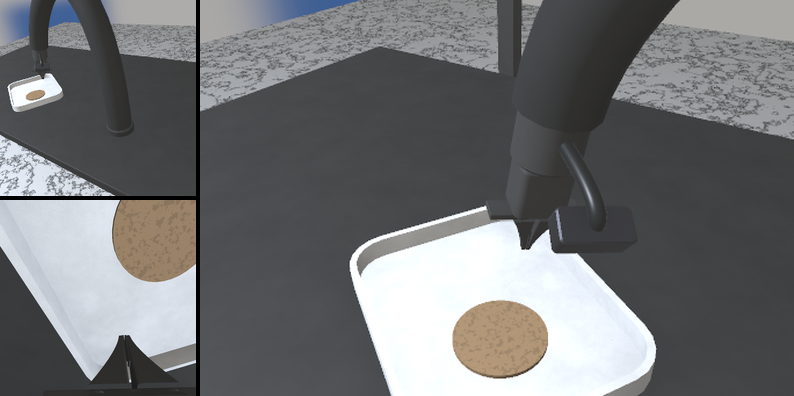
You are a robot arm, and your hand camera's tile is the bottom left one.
How much lateral travel brings the tool tip in line with the tray?
Left by 0.4 in.

gripper pushed 3 in where it points... still short of the tray?
Nope.

